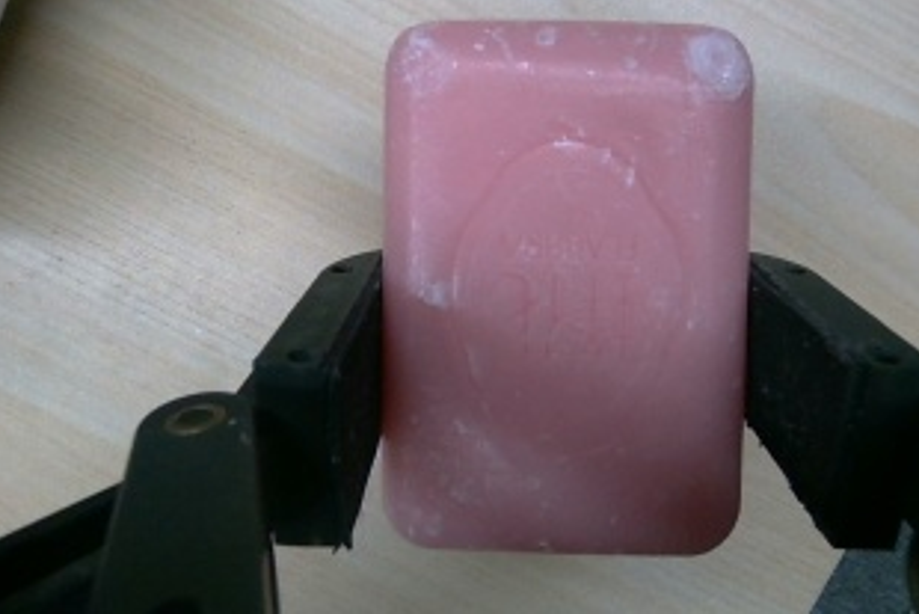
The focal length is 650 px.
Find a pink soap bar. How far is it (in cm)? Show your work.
Pixel: (570, 126)
Edge pixels: (562, 549), (570, 24)
Size in the image = √((570 - 562)² + (549 - 24)²) = 525 px
Real size ≈ 7.1 cm
Distance from the camera = focal length × real size / size in the image = 650 × 7.1 / 525 = 8.8 cm
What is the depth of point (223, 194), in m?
0.146
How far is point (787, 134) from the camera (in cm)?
14.7
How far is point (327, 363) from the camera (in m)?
0.070
